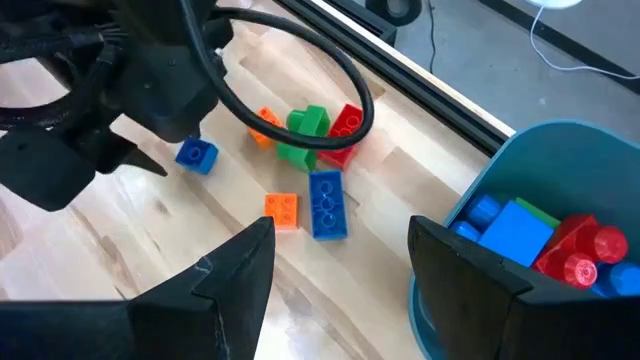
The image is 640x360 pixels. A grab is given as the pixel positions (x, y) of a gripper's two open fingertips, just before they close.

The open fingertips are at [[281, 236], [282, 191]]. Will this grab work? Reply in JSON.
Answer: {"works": true}

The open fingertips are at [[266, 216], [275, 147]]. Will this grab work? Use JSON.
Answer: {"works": false, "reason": "blocked"}

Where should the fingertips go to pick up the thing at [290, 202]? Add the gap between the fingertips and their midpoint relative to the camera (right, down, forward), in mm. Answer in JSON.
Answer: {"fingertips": [[276, 185], [295, 241]], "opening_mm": 62, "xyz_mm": [-33, 36, 328]}

